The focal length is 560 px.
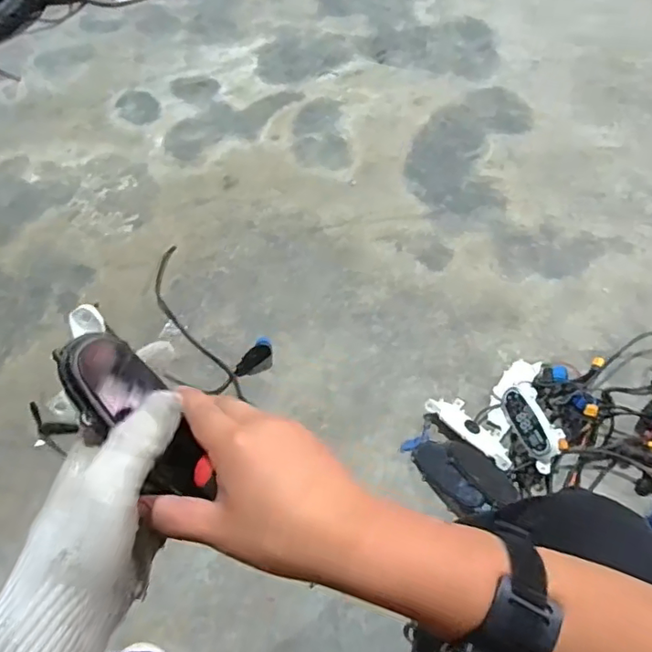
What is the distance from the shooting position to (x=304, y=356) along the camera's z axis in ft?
3.149

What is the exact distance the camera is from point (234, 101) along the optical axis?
4.034 feet

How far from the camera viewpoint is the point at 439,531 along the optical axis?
30.1cm

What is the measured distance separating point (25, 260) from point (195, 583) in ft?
2.222

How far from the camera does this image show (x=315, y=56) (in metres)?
1.305

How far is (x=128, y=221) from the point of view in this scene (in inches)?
42.60

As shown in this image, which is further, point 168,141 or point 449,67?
point 449,67

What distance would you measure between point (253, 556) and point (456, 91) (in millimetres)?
1180

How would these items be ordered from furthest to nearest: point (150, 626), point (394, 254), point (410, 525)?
point (394, 254) → point (150, 626) → point (410, 525)

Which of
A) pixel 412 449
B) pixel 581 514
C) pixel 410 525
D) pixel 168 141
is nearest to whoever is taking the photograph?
pixel 410 525

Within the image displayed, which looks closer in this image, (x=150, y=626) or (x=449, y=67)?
(x=150, y=626)

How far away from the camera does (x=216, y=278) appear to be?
1021 mm

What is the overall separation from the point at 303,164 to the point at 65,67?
0.612m

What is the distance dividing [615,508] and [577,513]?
27 millimetres

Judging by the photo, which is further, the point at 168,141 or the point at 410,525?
the point at 168,141

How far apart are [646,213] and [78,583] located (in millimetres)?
1191

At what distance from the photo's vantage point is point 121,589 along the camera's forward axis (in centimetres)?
31.0

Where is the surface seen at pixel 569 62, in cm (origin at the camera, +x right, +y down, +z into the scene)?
(63.7, -69.0, 145.4)

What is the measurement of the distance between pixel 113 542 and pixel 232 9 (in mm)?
1391

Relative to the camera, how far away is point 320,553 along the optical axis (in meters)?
0.302

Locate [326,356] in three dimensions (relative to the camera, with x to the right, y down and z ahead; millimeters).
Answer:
(1, 53, 955)

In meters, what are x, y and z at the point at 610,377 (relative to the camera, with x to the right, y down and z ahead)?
(0.492, 0.089, 0.961)

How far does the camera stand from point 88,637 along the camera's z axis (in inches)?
11.66
